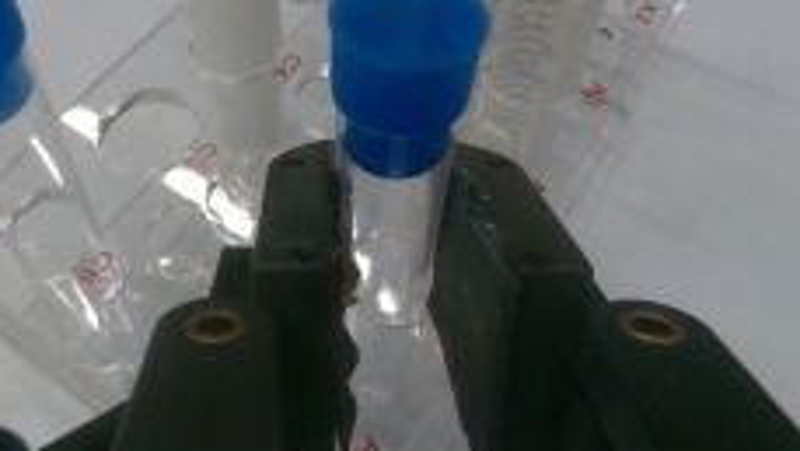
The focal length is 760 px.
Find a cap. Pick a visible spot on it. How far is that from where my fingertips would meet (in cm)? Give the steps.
Where the fingertips would meet: at (373, 211), depth: about 11.2 cm
Cap: at (410, 19), depth: about 6.5 cm
Ahead = object depth - fingertip depth = 6.5 - 11.2 = -4.7 cm
Right of the fingertips: about 0.0 cm
Down from the fingertips: about -1.9 cm
Straight-line distance = sqrt(ahead^2 + right^2 + down^2) = sqrt((-4.7)^2 + 0.0^2 + (-1.9)^2) = 5.1 cm
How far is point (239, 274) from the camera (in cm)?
8.8
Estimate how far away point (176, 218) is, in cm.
12.1
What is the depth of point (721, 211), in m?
0.20
